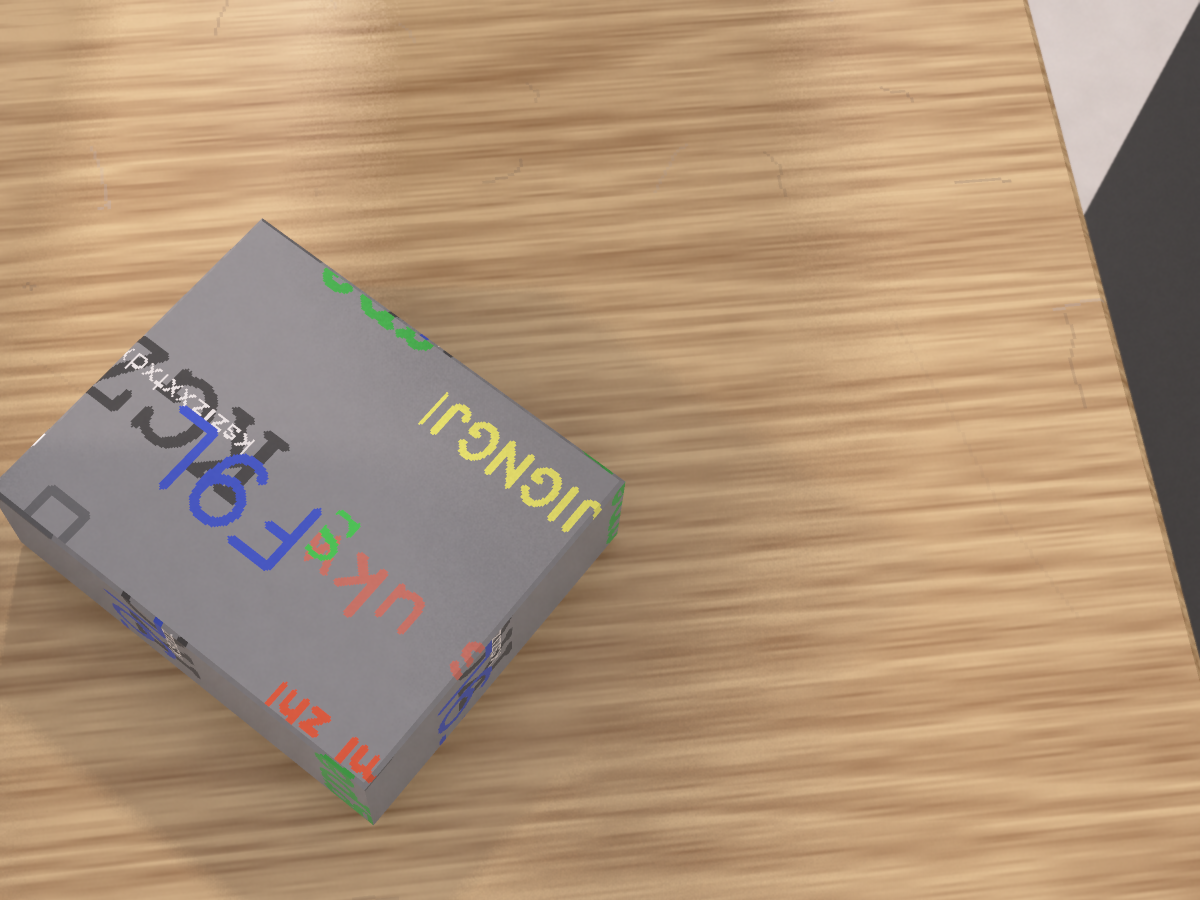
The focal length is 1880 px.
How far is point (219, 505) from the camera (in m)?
0.336
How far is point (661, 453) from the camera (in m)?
0.374
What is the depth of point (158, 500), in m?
0.336
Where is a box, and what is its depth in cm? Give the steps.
Location: (314, 514)
Edges: (126, 353), (509, 661)
Apparent span = √((509 − 126)² + (661 − 353)²) = 491 px
Physical span ≈ 9.1 cm
Depth = focal length × physical span / apparent span = 1880 × 9.1 / 491 = 34.8 cm
